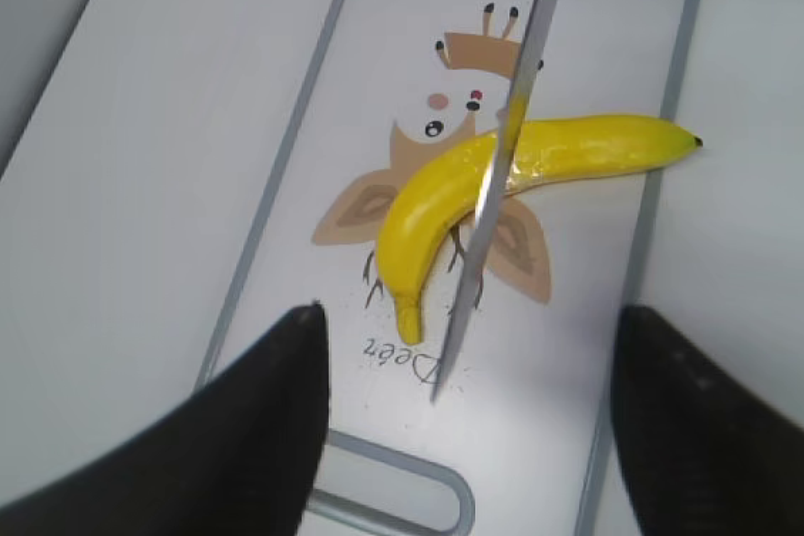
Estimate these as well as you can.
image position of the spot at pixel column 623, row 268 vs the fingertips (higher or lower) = higher
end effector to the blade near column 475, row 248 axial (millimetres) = 249
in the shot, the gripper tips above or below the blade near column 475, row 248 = below
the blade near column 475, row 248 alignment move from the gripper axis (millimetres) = 7 to the right and 102 down
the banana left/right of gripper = right
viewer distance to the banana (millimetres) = 371
